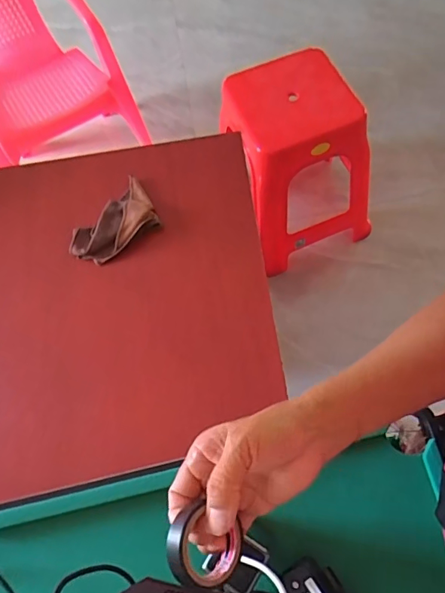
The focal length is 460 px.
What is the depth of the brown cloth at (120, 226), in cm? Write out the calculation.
Edges: (72, 255), (143, 187)
Actual size ≈ 18.4 cm
Size in the image = √((143 − 72)² + (255 − 187)²) = 98 px
Depth = focal length × actual size / size in the image = 460 × 18.4 / 98 = 86.4 cm
